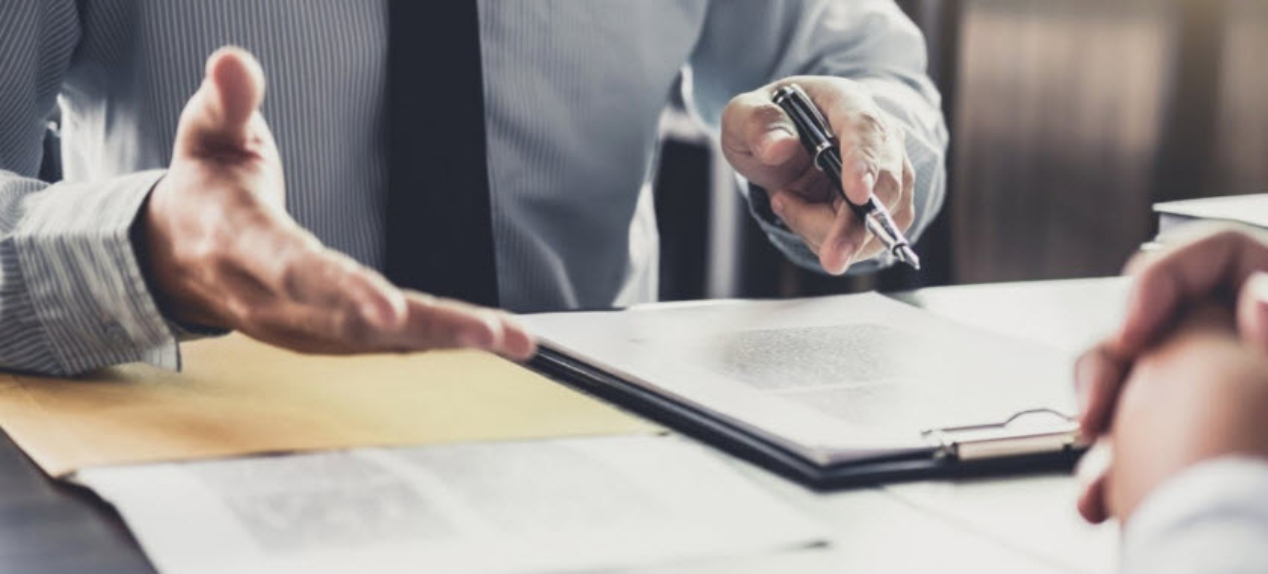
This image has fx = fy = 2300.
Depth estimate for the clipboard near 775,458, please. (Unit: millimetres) 1089 millimeters
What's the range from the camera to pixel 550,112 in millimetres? 1711 millimeters
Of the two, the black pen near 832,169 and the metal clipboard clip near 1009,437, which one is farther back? the black pen
